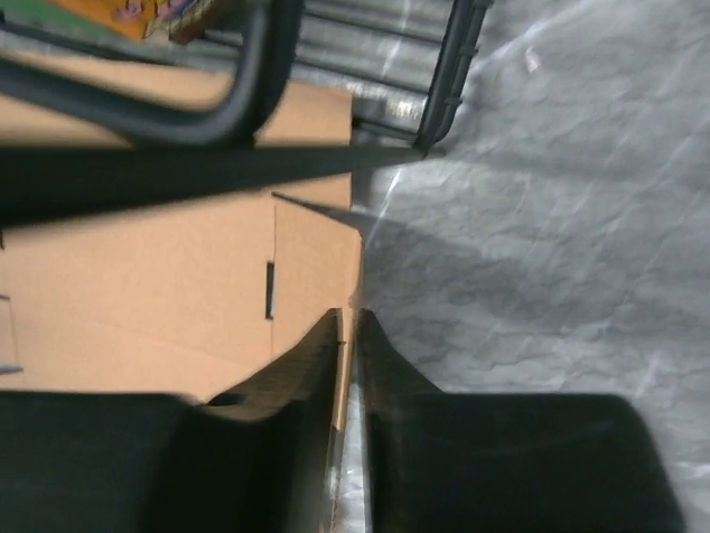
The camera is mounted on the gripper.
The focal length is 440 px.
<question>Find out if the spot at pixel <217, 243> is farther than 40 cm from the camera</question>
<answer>nope</answer>
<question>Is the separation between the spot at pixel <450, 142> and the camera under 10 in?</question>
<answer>yep</answer>
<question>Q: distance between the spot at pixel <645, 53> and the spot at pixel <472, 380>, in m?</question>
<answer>From the spot at pixel <645, 53> to the spot at pixel <472, 380> it is 0.137 m.</answer>
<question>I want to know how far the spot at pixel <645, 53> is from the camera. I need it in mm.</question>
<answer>From the lens, the spot at pixel <645, 53> is about 140 mm away.</answer>
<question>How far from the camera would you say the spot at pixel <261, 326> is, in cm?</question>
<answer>The estimated depth of the spot at pixel <261, 326> from the camera is 21.7 cm.</answer>
